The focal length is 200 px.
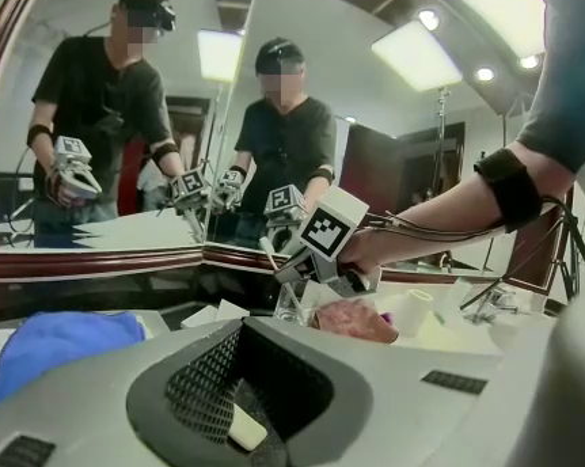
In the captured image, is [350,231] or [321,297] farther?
[321,297]

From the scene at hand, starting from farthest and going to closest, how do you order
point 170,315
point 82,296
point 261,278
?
point 261,278
point 170,315
point 82,296

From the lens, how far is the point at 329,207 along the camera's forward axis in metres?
0.274

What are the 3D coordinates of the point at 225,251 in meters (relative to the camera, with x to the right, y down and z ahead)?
(-0.130, 0.038, 0.390)

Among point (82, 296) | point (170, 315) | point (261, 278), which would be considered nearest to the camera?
point (82, 296)

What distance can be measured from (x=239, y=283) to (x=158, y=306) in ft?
0.554

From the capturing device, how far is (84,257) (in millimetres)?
187

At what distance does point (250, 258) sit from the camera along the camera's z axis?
0.407 meters

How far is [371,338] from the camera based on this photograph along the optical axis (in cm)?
38.9

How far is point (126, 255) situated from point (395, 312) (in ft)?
1.928

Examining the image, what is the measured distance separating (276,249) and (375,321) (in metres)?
0.265

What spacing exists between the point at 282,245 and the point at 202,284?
0.613ft

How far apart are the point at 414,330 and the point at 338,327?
0.750ft

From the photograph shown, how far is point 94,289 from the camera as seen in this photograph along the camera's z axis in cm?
20.4

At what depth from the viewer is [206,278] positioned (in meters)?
0.391

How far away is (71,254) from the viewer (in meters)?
0.170

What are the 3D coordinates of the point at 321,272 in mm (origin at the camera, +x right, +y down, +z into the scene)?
(43, 57, 310)

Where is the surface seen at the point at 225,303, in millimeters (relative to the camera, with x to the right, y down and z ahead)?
(-125, 140, 378)

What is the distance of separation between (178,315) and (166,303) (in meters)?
0.033

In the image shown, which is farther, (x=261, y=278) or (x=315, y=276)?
(x=261, y=278)

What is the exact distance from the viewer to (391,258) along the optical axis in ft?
0.983

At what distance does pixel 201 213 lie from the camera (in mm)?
358

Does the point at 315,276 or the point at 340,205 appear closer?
the point at 340,205
